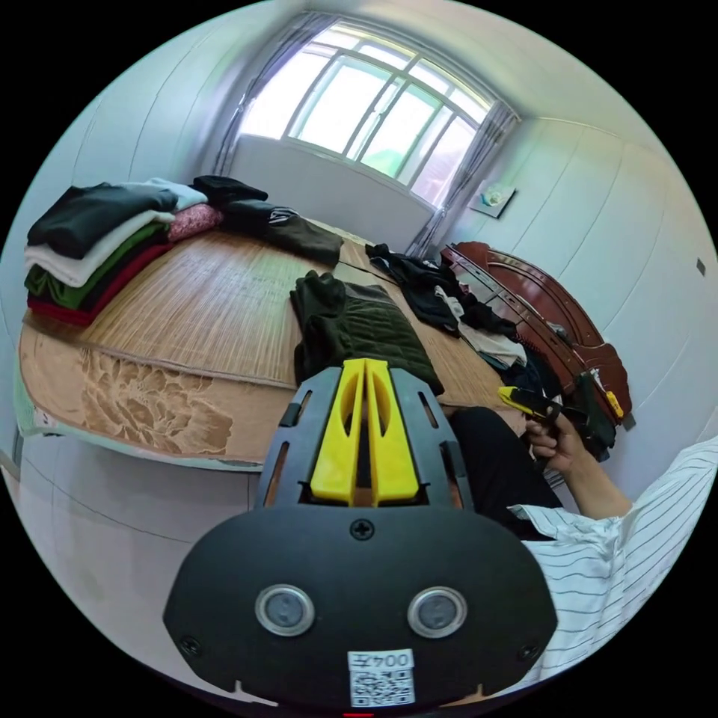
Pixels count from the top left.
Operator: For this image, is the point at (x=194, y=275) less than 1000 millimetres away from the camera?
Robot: yes
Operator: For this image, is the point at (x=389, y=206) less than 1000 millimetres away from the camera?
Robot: no
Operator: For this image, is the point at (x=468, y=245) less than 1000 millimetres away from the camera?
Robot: no
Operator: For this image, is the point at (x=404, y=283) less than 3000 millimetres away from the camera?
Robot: yes
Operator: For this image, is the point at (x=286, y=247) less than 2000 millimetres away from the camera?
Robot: yes
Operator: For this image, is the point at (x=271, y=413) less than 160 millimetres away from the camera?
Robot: no
